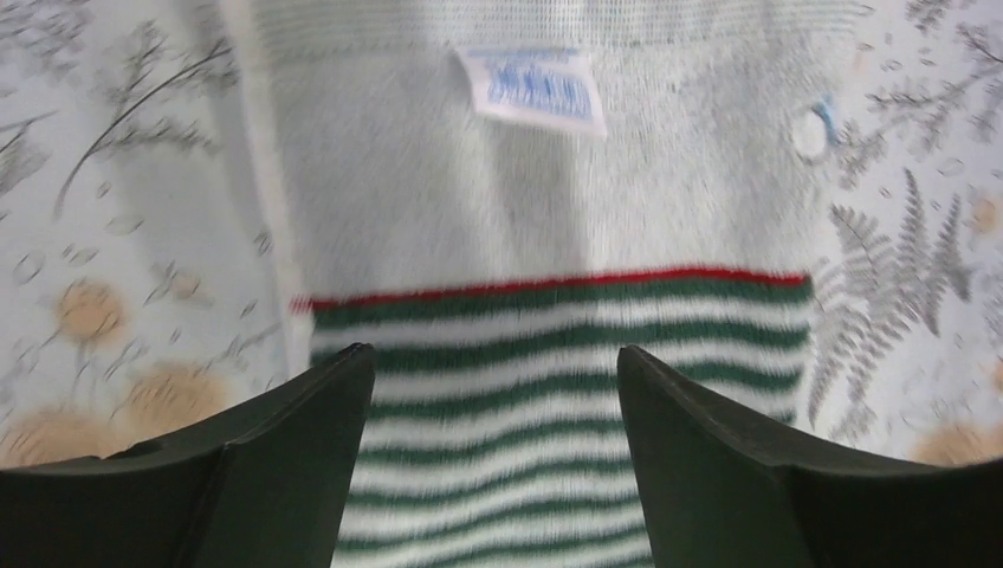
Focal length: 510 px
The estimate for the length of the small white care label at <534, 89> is 0.04 m.
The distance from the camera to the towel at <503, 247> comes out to 0.18 m.
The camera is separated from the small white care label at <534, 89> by 0.17 m.
